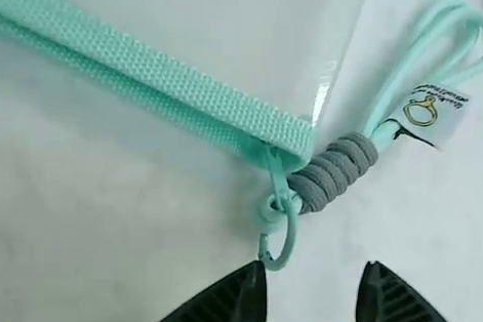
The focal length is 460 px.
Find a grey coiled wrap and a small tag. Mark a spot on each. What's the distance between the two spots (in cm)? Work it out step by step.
Grey coiled wrap: at (336, 169), depth ≈ 16.6 cm
Small tag: at (433, 112), depth ≈ 18.7 cm
Difference in the image plane ≈ 4.8 cm
Depth difference = 18.7 − 16.6 = 2.1 cm
Total distance = √(difference in the image plane² + depth difference²) = √(4.8² + 2.1²) = 5.2 cm
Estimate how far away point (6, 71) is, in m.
0.137
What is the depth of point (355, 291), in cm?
17.9
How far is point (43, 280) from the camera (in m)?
0.135
